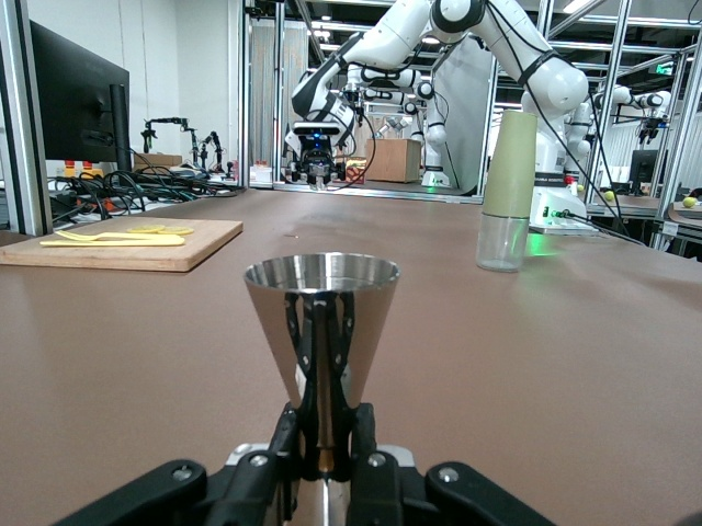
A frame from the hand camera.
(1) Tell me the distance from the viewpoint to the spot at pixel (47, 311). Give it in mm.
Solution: ~384 mm.
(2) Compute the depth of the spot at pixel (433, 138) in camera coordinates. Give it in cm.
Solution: ~297.1 cm.
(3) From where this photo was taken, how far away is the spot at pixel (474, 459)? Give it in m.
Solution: ~0.223 m.
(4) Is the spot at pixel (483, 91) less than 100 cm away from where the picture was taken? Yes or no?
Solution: No.
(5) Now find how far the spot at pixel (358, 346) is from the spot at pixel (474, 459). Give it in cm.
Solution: ~14.3 cm.
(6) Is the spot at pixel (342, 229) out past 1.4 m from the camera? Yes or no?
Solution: No.
